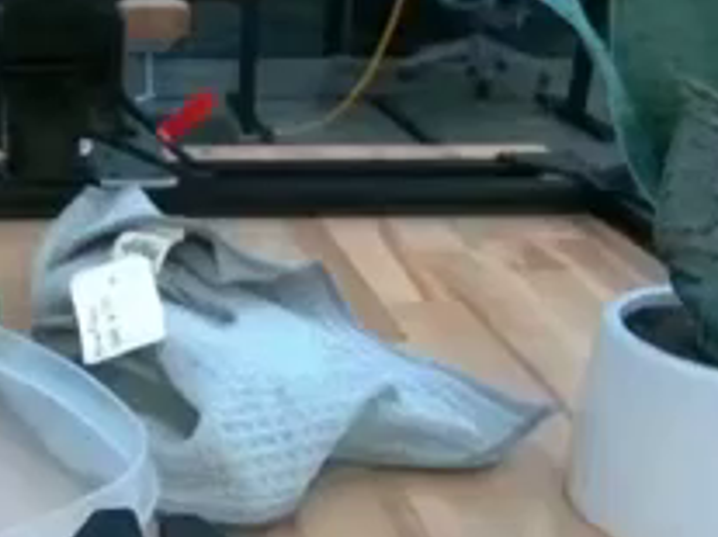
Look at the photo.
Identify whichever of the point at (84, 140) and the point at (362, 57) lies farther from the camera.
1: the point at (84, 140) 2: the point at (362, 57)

2

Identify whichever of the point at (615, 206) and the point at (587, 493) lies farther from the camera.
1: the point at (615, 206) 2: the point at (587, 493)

1

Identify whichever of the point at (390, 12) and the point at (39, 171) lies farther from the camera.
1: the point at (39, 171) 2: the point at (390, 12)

2

